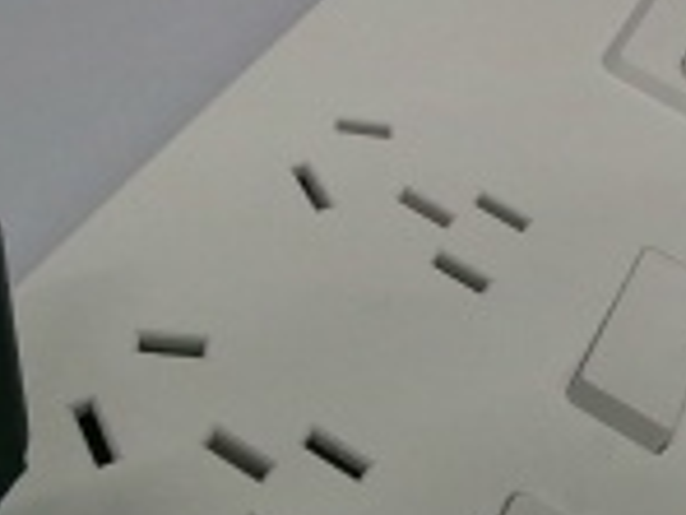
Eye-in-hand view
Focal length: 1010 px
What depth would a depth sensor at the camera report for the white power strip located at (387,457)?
Around 11.8 cm.
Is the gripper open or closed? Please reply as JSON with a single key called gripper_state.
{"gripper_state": "can't tell"}
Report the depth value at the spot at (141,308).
Around 12.5 cm.
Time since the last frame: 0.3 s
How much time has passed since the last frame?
0.3 seconds
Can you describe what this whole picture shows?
This is a blurry close-up of an off-white plastic surface with two groups of dark rectangular slots, which look like power socket openings. Parts of raised, rounded rectangular pieces that resemble switches show along the right side. A plain grey-blue area fills the upper left corner, and a dark object pokes in at the left edge.
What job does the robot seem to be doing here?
It seems to be lining up with the slots of a power outlet, perhaps to plug something in.
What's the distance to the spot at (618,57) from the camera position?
Around 16.1 cm.
